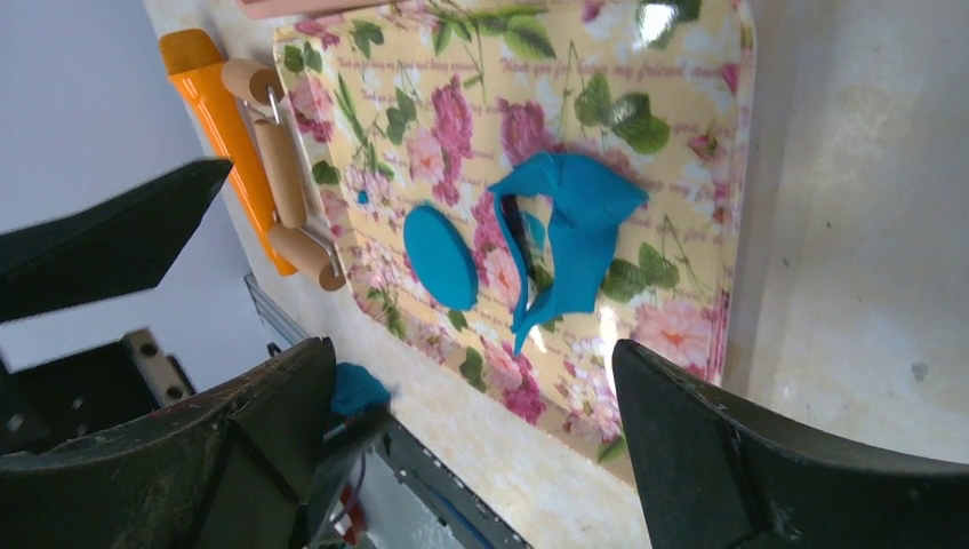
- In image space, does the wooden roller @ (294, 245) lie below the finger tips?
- no
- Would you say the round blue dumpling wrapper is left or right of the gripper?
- left
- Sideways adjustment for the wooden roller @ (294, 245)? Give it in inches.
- 6.5 inches to the left
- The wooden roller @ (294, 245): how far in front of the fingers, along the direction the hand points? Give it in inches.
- 8.9 inches
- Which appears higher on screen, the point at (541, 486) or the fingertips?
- the fingertips
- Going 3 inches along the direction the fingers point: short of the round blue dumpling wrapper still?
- yes
